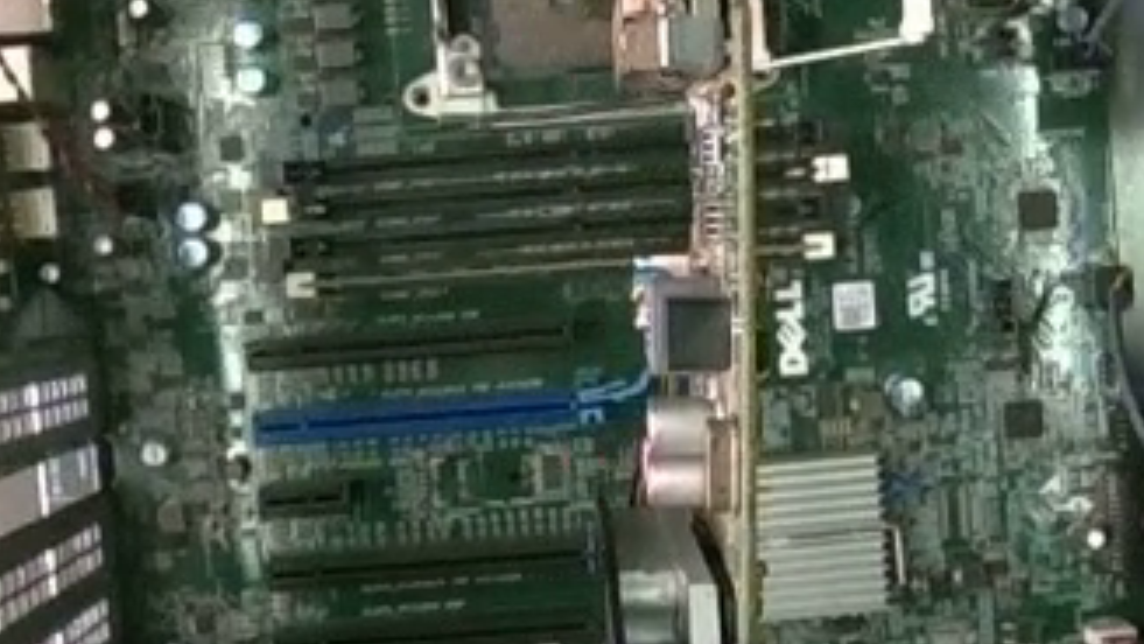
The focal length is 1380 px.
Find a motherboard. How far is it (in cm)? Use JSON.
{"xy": [369, 208], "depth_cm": 37.8}
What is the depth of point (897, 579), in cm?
38.2
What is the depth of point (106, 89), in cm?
37.8
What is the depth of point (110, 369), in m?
0.383
